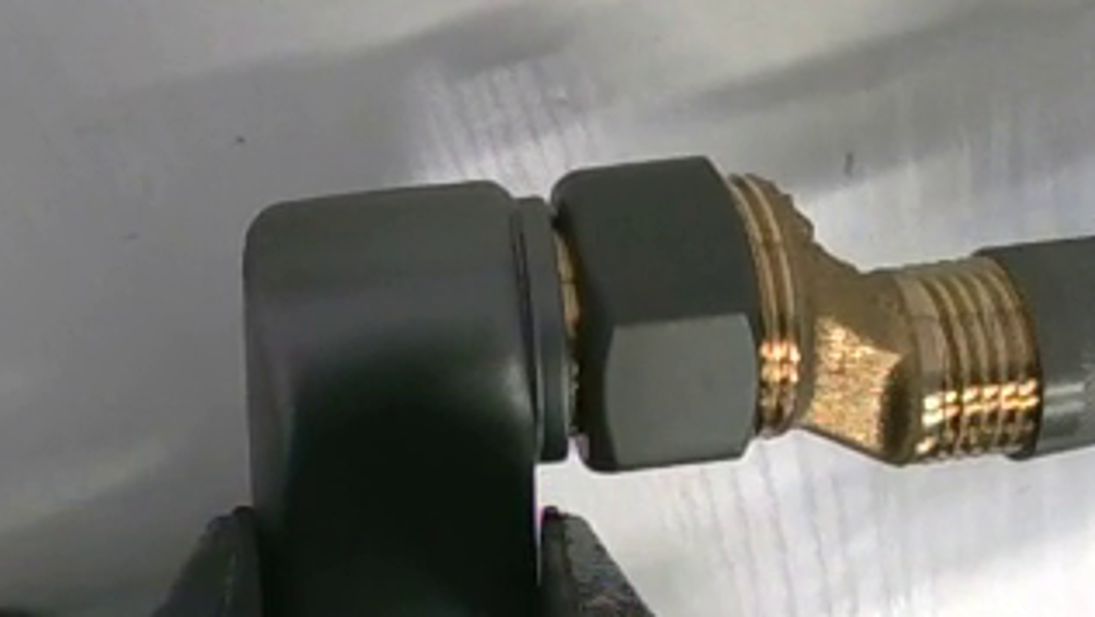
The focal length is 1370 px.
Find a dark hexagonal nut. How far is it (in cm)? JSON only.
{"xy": [653, 230], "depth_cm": 11.8}
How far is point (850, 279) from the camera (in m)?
0.124
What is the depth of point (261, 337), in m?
0.119
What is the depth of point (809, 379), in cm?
12.0
